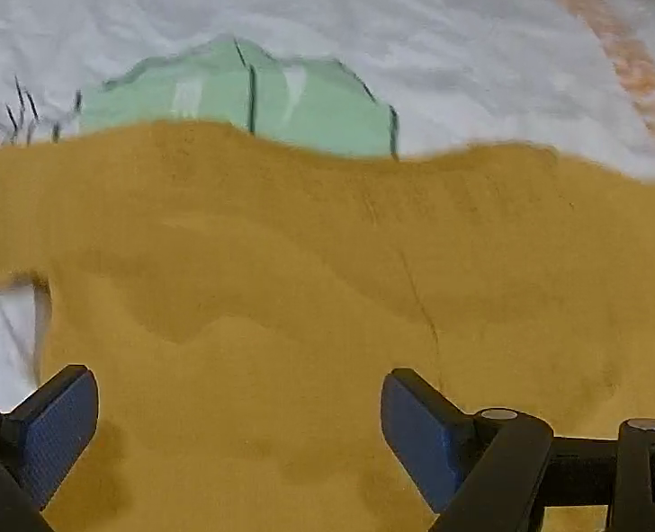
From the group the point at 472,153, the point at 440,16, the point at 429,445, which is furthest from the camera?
the point at 440,16

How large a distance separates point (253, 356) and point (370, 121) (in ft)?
0.689

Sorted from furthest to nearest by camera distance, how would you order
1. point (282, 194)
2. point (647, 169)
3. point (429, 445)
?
point (647, 169), point (282, 194), point (429, 445)

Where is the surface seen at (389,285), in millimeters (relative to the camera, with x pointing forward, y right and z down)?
(358, 33, 10)

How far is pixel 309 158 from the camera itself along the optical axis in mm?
420

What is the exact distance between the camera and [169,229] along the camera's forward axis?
0.347 meters

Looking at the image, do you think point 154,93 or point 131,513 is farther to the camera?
point 154,93

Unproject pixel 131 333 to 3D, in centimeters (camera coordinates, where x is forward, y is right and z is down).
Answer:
(29.8, -8.9, 3.2)

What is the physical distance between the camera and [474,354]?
341 millimetres

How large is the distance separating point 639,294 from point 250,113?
285mm

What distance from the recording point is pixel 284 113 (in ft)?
1.458

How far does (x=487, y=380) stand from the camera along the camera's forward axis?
1.090ft

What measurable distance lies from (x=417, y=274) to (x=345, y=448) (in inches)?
4.59

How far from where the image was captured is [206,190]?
1.238ft

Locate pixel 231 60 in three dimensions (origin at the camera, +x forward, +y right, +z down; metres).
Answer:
(0.450, -0.065, -0.144)

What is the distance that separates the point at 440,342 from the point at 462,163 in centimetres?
15.1

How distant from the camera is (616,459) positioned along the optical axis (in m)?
0.089

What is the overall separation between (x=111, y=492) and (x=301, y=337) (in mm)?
119

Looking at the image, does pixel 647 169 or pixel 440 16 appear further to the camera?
pixel 440 16

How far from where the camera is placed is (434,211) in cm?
40.5

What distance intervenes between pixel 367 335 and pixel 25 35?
33.6cm

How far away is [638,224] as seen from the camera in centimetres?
45.2

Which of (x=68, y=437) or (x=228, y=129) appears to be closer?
(x=68, y=437)
